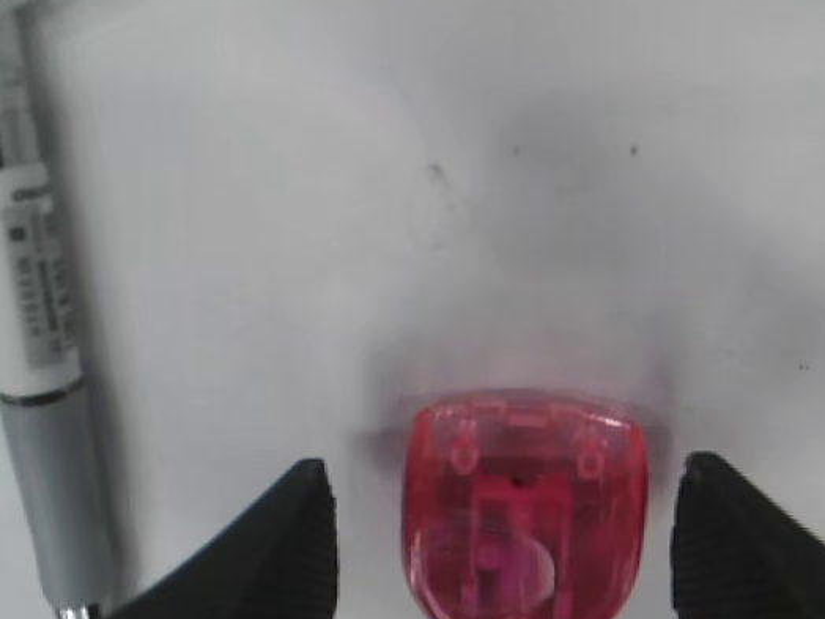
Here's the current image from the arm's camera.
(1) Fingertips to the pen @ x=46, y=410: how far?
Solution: About 0.069 metres.
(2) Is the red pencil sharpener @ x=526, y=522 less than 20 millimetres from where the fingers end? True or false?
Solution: True.
